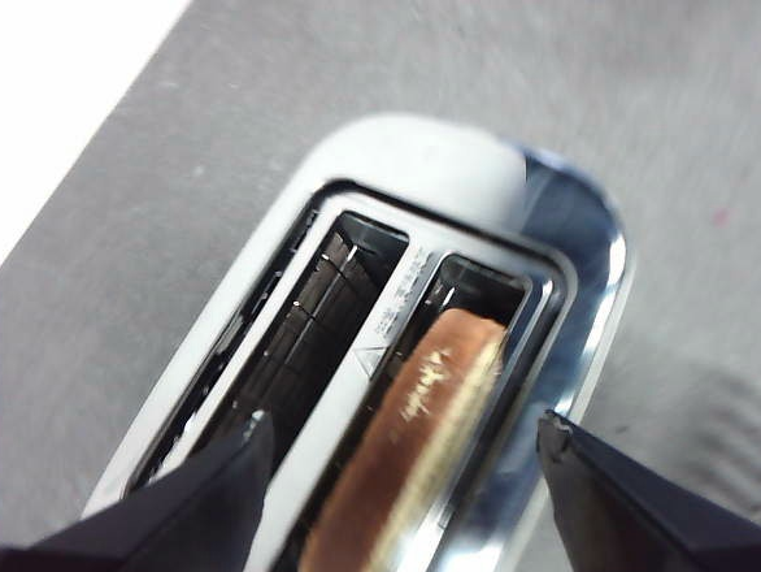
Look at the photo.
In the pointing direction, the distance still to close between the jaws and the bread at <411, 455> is 3.4 centimeters.
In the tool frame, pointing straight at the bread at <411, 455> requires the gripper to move down.
